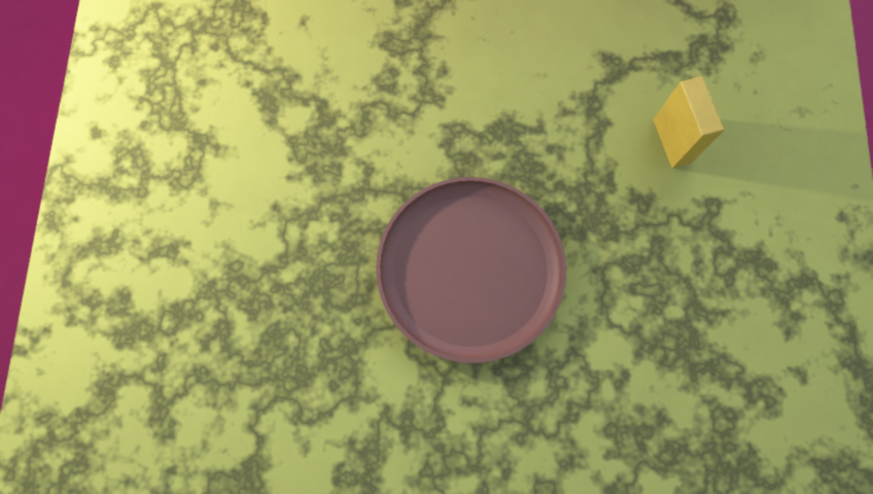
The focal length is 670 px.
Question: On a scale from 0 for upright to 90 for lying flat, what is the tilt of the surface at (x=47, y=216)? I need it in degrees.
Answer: Approx. 90°.

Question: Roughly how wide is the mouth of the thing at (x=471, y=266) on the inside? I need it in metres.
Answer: Approx. 0.155 m.

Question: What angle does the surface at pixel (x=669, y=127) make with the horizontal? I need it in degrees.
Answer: Approx. 90°.

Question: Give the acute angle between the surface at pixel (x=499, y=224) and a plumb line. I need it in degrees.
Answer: Approx. 90°.

